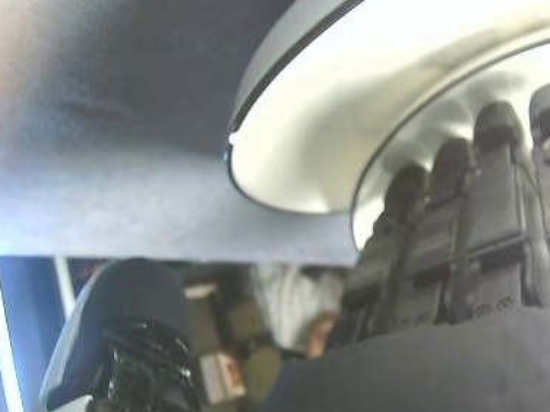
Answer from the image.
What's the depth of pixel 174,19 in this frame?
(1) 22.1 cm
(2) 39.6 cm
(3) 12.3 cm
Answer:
(3) 12.3 cm
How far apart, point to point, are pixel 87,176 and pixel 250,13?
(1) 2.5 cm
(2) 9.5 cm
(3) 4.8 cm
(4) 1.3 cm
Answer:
(2) 9.5 cm
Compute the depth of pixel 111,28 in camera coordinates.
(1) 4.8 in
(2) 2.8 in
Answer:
(1) 4.8 in
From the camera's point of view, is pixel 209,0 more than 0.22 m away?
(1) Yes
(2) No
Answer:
(2) No
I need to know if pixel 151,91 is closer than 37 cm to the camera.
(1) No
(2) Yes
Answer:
(2) Yes
